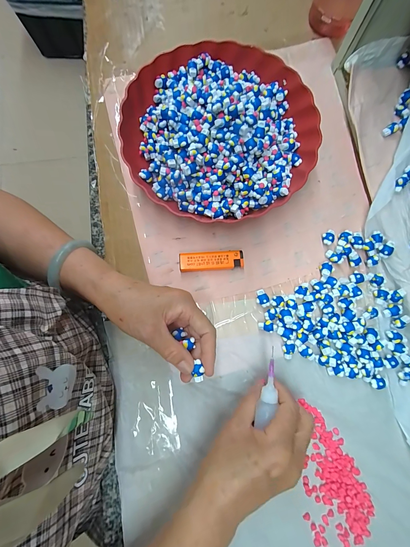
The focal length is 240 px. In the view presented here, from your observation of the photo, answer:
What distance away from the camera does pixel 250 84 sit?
320mm

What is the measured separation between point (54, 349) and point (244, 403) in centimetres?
18.7

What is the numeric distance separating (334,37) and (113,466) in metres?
0.687

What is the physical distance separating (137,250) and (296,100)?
288mm

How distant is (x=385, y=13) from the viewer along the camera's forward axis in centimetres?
29.6

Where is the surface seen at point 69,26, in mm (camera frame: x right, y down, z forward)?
(-640, -1167, 1146)

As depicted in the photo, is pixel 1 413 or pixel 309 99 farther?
pixel 309 99

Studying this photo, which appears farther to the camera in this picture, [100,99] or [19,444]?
[100,99]

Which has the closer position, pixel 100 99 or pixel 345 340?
pixel 345 340

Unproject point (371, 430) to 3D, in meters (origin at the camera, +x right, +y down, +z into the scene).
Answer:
(0.193, 0.182, 0.281)

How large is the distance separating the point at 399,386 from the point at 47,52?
2003 mm

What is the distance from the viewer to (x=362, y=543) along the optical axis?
0.260 metres

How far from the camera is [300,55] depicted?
1.237ft

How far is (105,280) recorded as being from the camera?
0.795 ft

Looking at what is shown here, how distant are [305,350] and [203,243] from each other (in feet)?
0.593

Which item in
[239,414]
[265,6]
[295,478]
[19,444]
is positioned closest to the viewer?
[19,444]

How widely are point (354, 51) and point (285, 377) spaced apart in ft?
1.469

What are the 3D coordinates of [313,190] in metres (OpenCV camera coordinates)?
(0.150, -0.116, 0.336)

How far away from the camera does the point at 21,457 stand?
0.136 metres

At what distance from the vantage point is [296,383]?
0.949 feet

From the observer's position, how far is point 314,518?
26.7 cm

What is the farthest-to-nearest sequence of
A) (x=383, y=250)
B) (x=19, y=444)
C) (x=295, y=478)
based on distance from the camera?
1. (x=383, y=250)
2. (x=295, y=478)
3. (x=19, y=444)

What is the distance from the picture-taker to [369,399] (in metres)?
0.284
